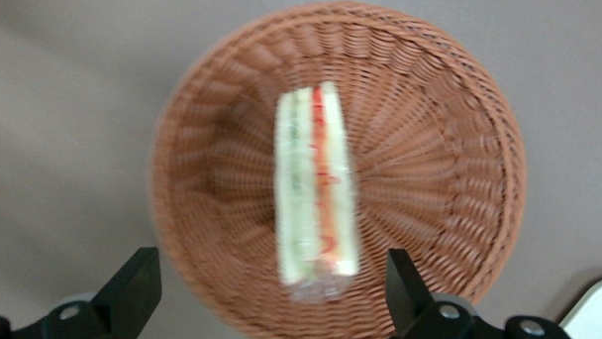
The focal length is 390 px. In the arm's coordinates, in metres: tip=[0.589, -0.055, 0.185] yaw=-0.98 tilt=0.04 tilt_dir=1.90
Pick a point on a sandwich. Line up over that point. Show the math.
Sandwich: at (318, 185)
Where the gripper would land: (292, 186)
Gap right in the picture ≈ 0.018 m
Gap up in the picture ≈ 0.000 m
Picture right, in the arm's axes = (cos(yaw), sin(yaw)) = (cos(-0.98), sin(-0.98)) = (0.557, -0.830)
Picture up, in the arm's axes = (-sin(yaw), cos(yaw)) = (0.830, 0.557)
Move = gap right × picture right + gap up × picture up = 0.018 × (0.557, -0.830) + 0.000 × (0.830, 0.557) = (0.010, -0.015) m
Goal = tip + move = (0.589, -0.055) + (0.010, -0.015) = (0.599, -0.070) m
Length of the move = √(0.010² + (-0.015)²) = 0.018 m
Already lined up (within 0.02 m)? 0.018 < 0.02, so yes
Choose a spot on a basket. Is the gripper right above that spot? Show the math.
Basket: at (451, 185)
Where the gripper would land: (292, 186)
Gap right in the picture ≈ 0.134 m
Gap up in the picture ≈ -0.023 m
Picture right, in the arm's axes = (cos(yaw), sin(yaw)) = (cos(-0.98), sin(-0.98)) = (0.557, -0.830)
Picture up, in the arm's axes = (-sin(yaw), cos(yaw)) = (0.830, 0.557)
Move = gap right × picture right + gap up × picture up = 0.134 × (0.557, -0.830) + (-0.023) × (0.830, 0.557) = (0.056, -0.124) m
Goal = tip + move = (0.589, -0.055) + (0.056, -0.124) = (0.645, -0.179) m
Length of the move = √(0.056² + (-0.124)²) = 0.136 m
Lined up (within 0.02 m)? 0.136 ≥ 0.02, so no
